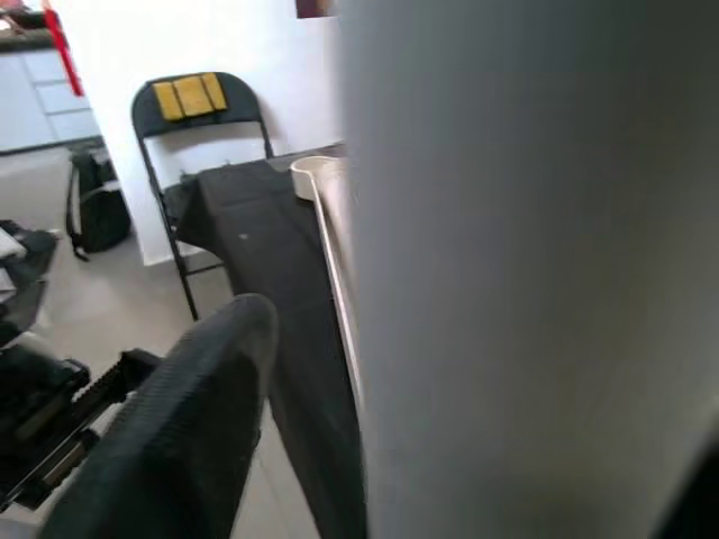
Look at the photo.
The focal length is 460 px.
From the camera, how far is the spot at pixel (671, 160)?
around 4.2 cm
At what distance from the camera does the spot at pixel (626, 221) appear?
around 4.5 cm
Which is the far one, the spot at pixel (517, 492) or the spot at pixel (310, 387)?
the spot at pixel (310, 387)
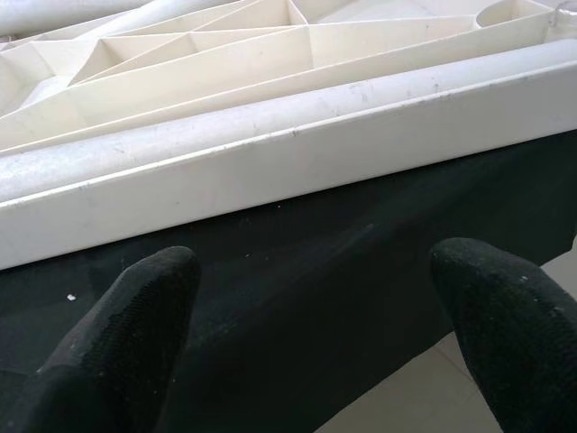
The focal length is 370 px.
From the camera, how far is the spot at pixel (234, 216)?
around 17.7 cm
At what distance from the camera does the spot at pixel (327, 127) appear?
around 15.8 cm
Which is the far one, the spot at pixel (485, 180) or the spot at pixel (153, 419)?
the spot at pixel (485, 180)
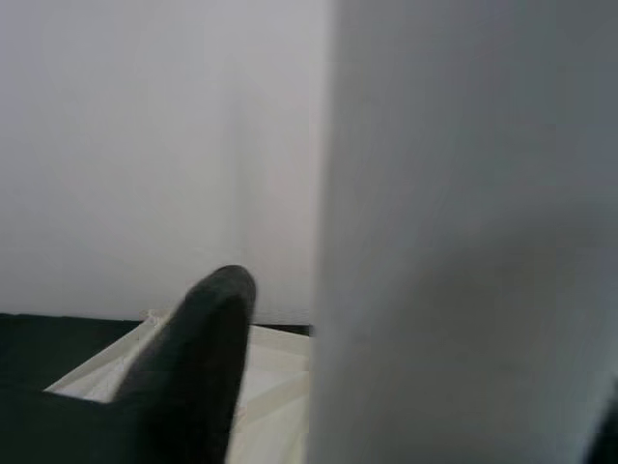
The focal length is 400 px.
From the camera, how far is the spot at pixel (148, 387)?
around 7.2 cm
At what distance from the camera does the spot at pixel (186, 376) appear?
around 8.0 cm
Which is the far one, the spot at pixel (152, 401) or the spot at pixel (179, 311)?
the spot at pixel (179, 311)
